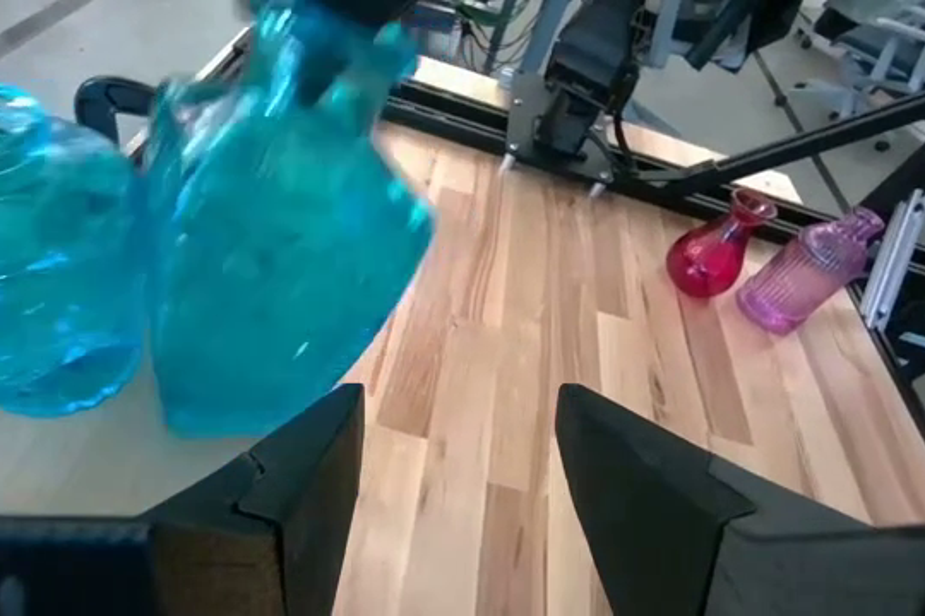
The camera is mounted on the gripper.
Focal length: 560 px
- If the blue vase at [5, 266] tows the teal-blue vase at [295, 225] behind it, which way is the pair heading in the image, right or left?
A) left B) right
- A) left
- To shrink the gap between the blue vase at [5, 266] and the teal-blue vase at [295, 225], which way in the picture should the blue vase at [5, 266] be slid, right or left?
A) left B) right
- B) right
